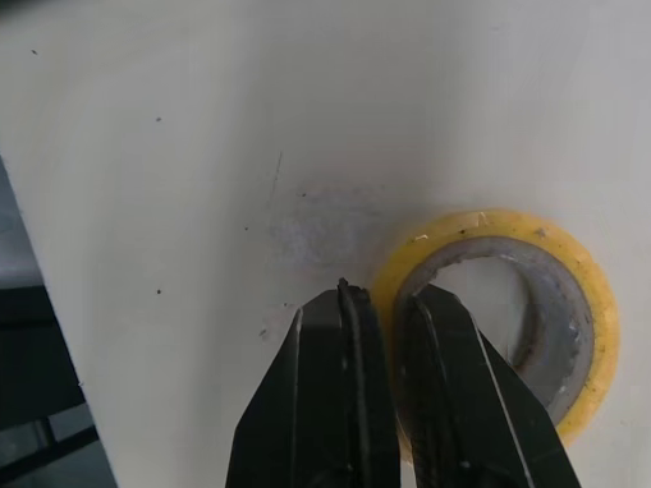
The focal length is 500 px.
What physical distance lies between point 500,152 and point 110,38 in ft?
0.279

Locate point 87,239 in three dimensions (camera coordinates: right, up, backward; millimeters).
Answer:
(-53, 1, -113)

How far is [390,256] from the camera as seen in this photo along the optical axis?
0.331 feet

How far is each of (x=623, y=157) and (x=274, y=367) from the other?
3.01 inches

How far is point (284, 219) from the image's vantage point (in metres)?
0.105

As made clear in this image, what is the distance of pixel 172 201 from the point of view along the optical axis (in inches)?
4.29

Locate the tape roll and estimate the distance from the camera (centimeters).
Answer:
(574, 318), 9.1 centimeters

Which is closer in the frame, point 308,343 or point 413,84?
point 308,343

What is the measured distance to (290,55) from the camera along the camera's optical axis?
10.2 centimetres

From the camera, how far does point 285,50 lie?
0.102 m

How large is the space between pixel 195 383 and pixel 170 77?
67 millimetres

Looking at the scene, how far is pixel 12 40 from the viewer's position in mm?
111

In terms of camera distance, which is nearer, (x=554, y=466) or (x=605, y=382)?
(x=554, y=466)

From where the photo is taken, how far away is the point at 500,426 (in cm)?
6.2

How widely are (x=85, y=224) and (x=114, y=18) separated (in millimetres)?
45

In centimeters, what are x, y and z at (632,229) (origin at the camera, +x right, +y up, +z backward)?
(5.9, 0.3, -9.3)

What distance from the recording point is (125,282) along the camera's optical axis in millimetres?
112

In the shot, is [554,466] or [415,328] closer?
[554,466]
